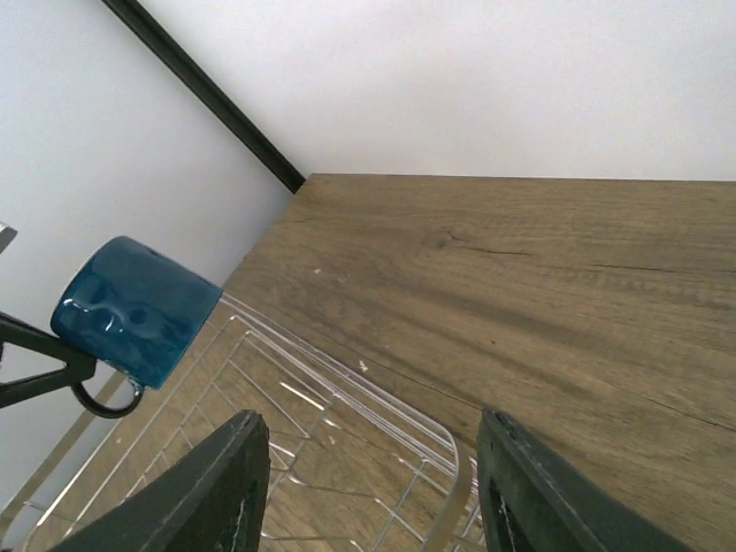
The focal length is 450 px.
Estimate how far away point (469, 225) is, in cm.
44.4
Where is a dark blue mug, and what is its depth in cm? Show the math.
Location: (133, 307)
Opposite edges: (78, 273), (188, 344)
Apparent size = sqrt((188 - 78)^2 + (344 - 273)^2) = 131 px
True size: about 8.5 cm
Distance = focal length * true size / apparent size = 450 * 8.5 / 131 = 29.2 cm
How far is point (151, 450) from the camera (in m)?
0.552
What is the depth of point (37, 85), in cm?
58.8
